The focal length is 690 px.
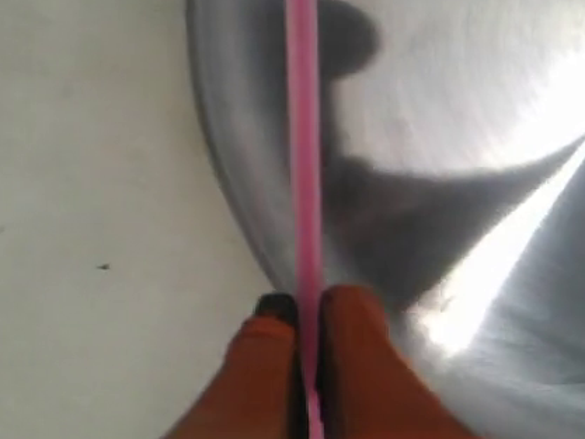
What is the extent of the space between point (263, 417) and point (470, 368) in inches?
6.05

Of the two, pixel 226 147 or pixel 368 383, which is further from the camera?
pixel 226 147

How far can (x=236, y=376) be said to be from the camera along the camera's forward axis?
90 millimetres

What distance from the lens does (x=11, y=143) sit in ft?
0.787

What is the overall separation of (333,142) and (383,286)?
0.159 feet

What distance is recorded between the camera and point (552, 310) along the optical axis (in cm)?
21.0

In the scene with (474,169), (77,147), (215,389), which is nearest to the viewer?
(215,389)

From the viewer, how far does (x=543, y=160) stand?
0.199 metres

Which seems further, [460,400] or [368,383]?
[460,400]

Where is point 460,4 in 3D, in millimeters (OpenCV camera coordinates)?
(48, -62, 194)

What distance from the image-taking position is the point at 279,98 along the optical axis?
20.6cm

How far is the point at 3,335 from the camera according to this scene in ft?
0.852

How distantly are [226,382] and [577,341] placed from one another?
0.155 m

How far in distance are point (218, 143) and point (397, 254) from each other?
0.215 ft

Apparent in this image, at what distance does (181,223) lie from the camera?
0.762ft

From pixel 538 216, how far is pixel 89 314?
15.4cm

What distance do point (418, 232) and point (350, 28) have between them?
0.065 meters

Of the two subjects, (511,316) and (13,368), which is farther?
(13,368)

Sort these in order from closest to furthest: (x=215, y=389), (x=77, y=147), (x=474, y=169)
(x=215, y=389)
(x=474, y=169)
(x=77, y=147)

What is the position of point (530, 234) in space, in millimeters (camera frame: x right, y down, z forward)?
(71, 4, 206)

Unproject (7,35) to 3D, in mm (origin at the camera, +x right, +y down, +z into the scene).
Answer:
(-96, -62, 232)

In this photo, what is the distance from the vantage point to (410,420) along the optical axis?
3.17 inches

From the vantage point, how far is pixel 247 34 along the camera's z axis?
0.200 meters
